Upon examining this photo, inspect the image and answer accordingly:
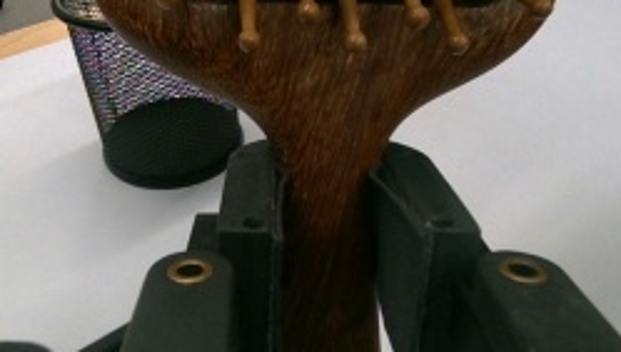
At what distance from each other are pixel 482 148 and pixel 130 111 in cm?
19.7

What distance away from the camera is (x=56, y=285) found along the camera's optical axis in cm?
23.7

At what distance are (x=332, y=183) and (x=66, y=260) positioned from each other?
0.681 feet

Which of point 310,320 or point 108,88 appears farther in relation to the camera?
point 108,88

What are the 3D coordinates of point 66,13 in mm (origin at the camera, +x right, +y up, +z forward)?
(-111, 74, 234)

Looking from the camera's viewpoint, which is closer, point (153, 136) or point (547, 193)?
point (153, 136)

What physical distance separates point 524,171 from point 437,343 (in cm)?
25.4

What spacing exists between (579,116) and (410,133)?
109mm

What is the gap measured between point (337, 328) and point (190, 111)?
0.20 meters

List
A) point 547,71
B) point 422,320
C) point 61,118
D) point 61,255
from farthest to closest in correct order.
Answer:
point 547,71, point 61,118, point 61,255, point 422,320

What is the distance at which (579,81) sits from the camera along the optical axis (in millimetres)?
380

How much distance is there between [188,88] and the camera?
261mm

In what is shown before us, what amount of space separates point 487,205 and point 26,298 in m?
0.23

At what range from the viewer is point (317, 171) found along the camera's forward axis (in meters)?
0.08

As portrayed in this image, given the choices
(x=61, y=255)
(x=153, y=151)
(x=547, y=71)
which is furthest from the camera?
(x=547, y=71)

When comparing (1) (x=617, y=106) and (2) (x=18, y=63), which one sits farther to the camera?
(2) (x=18, y=63)

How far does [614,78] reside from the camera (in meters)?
0.38

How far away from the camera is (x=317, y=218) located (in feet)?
0.27

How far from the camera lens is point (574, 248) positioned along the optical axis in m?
0.26

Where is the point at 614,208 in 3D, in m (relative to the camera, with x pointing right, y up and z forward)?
(0.153, -0.016, 0.285)

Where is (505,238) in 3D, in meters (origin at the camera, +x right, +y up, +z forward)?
(0.092, -0.030, 0.267)

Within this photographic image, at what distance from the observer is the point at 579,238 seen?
26.8cm

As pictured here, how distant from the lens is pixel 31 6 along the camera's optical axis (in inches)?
73.47
